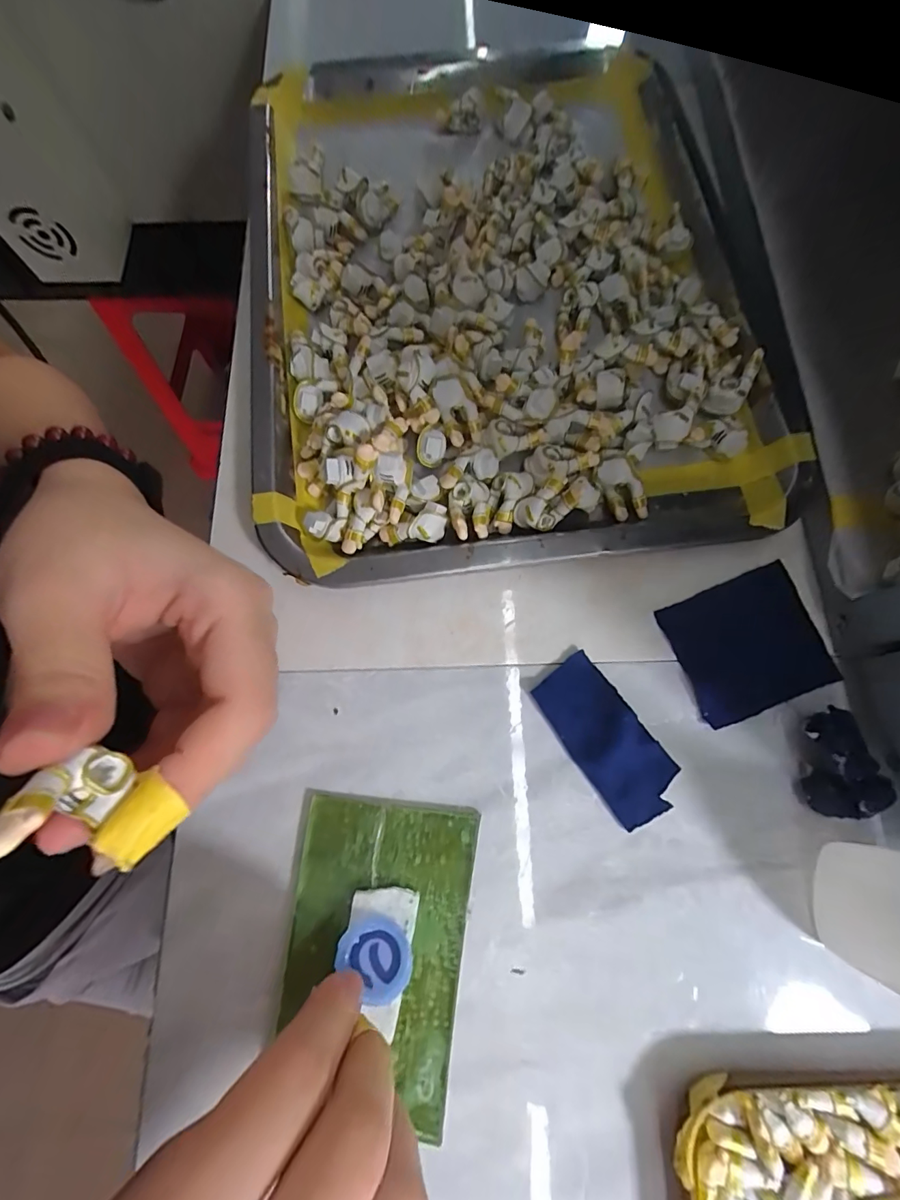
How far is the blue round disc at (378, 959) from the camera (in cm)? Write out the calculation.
Endpoints: (372, 913), (372, 1006)
Real size ≈ 3.4 cm
Size in pixels = 1006 − 913 = 93 px
Focal length ≈ 470 px
Distance from the camera = focal length × real size ÷ size in pixels = 470 × 3.4 ÷ 93 = 17.2 cm
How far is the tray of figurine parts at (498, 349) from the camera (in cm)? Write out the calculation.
Endpoints: (251, 413), (808, 416)
Real size ≈ 31.0 cm
Size in pixels = √((808 − 251)² + (416 − 413)²) = 557 px
Distance from the camera = focal length × real size ÷ size in pixels = 470 × 31.0 ÷ 557 = 26.2 cm
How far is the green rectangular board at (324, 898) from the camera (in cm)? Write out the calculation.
Endpoints: (463, 806), (423, 1144)
Real size ≈ 13.0 cm
Size in pixels = √((463 − 423)² + (1144 − 806)²) = 340 px
Distance from the camera = focal length × real size ÷ size in pixels = 470 × 13.0 ÷ 340 = 18.0 cm
